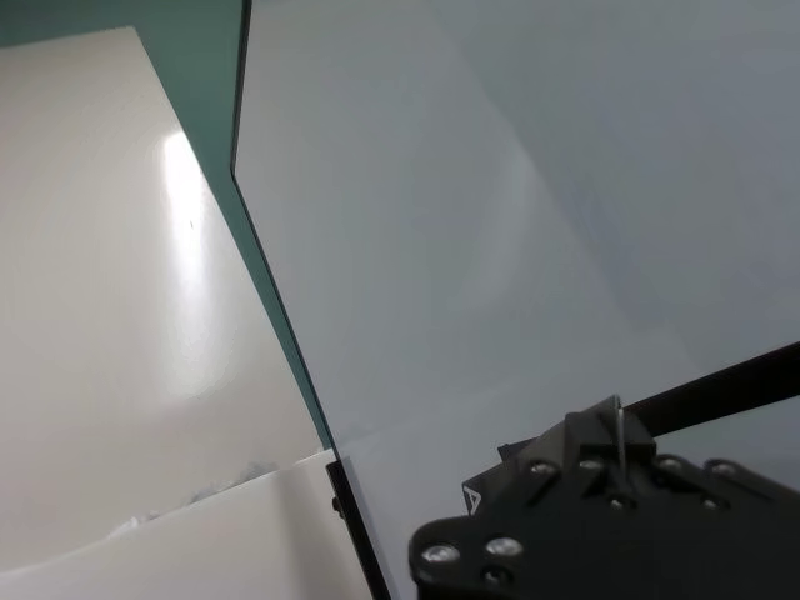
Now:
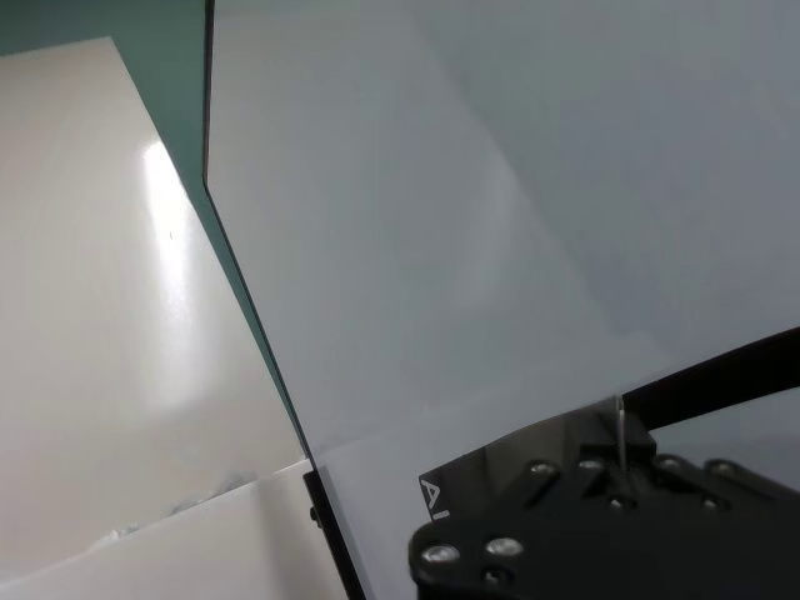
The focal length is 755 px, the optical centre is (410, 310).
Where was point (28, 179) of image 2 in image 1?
[48, 166]
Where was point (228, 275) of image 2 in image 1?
[247, 265]
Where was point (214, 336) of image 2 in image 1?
[233, 326]
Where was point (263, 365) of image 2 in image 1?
[282, 356]
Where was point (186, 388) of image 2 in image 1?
[206, 377]
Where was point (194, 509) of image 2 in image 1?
[214, 498]
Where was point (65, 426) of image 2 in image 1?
[85, 414]
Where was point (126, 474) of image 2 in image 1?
[145, 462]
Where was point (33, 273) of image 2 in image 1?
[53, 260]
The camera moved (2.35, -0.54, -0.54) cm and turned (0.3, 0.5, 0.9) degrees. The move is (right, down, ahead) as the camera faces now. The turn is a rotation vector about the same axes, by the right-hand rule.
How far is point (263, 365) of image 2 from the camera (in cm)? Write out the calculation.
In image 1: (282, 356)
Lens distortion: small
Without the rotation = (282, 356) rotated by (-0.3, -0.5, -0.9) degrees = (276, 362)
Disparity in x = 276 − 263 = 13 px
Pixels from centre = 276 − 410 = -134 px
Depth = (focal length × move right − pixels from centre × move ahead) ÷ disparity = (755 × 2.35 − (-134) × (-0.54)) ÷ 13 = (1774.25 − 72.36) ÷ 13 = 1701.89 ÷ 13 = 130.9 cm
